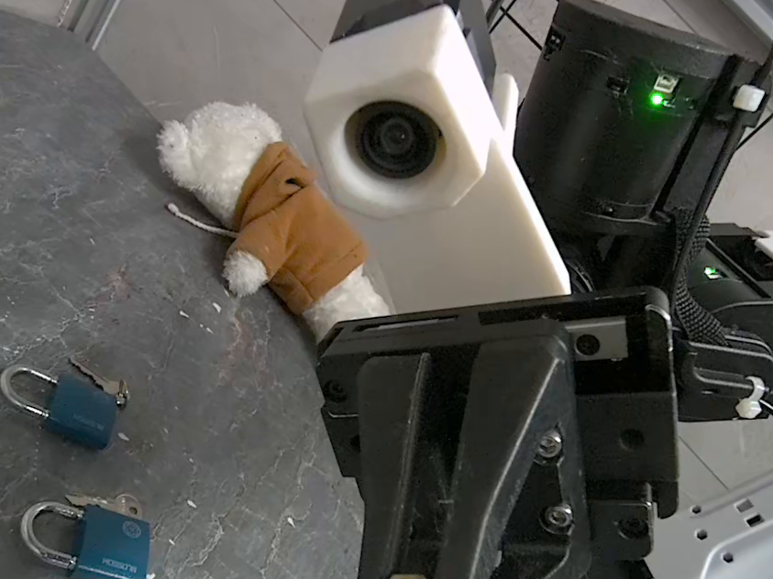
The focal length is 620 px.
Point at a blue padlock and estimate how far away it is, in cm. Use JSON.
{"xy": [82, 407], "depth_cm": 35.1}
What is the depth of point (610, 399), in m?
0.16
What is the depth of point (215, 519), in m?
0.38
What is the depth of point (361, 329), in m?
0.19
